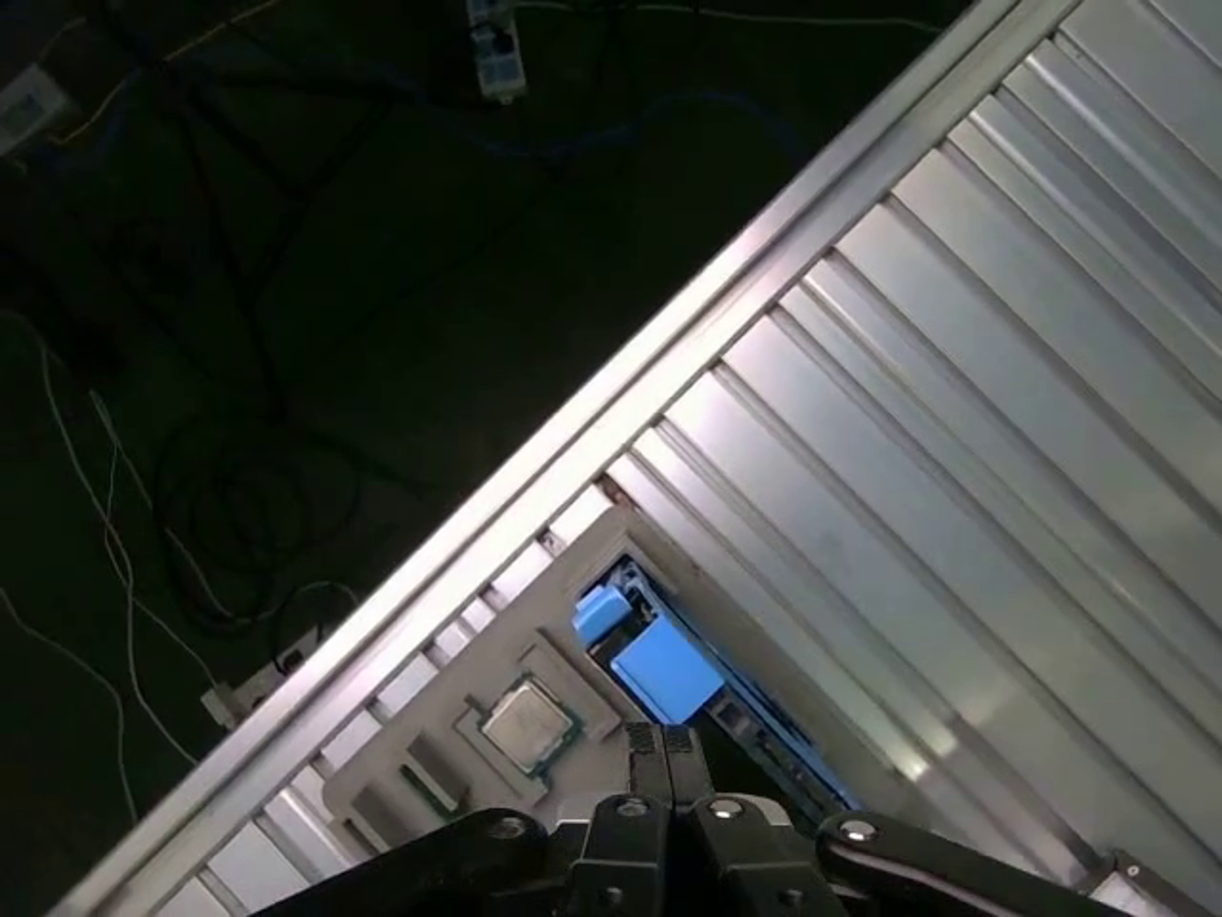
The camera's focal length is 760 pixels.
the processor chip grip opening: 36 mm
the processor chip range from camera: 349 mm
